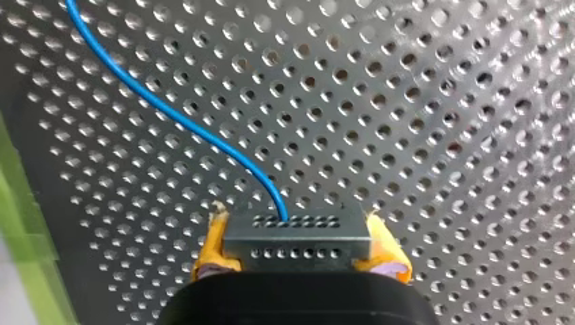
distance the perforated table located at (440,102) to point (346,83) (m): 0.057
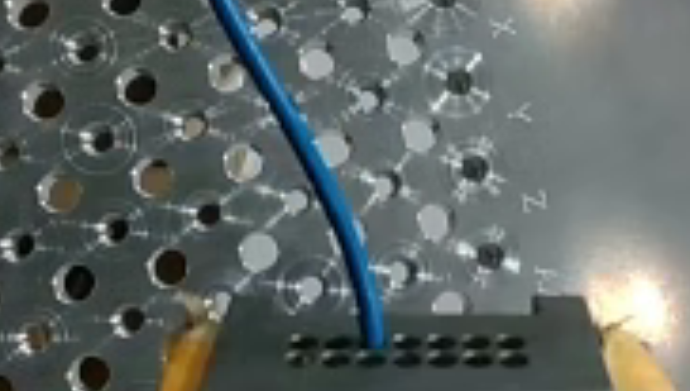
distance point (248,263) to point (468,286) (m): 0.049
